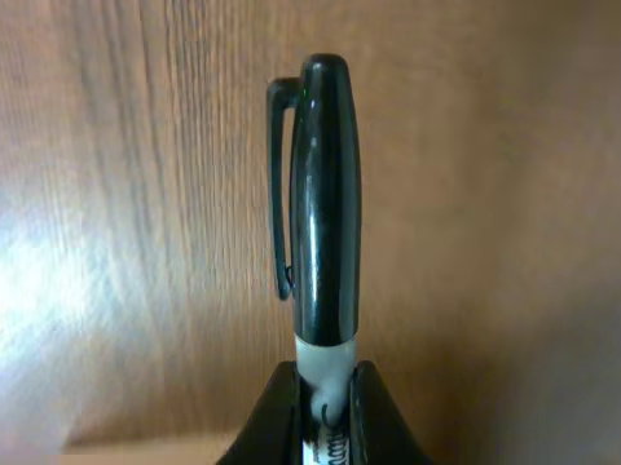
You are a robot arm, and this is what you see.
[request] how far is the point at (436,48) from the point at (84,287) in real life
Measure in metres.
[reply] About 0.169 metres, straight-line.
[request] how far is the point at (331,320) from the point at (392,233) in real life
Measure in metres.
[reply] About 0.106 metres, straight-line.
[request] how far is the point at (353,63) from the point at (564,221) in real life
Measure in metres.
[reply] About 0.113 metres, straight-line.
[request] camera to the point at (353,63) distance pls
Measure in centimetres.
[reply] It's about 15.0 centimetres away.
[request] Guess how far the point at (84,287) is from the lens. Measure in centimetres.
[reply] That's 18.0 centimetres.
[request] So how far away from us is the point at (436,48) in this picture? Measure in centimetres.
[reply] It's 14.8 centimetres away.
